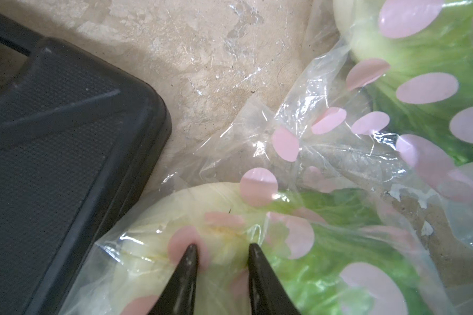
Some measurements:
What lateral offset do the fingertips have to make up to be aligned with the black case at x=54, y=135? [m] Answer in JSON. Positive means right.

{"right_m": -0.085}

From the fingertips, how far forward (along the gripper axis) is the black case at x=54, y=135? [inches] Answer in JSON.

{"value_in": 0.8}

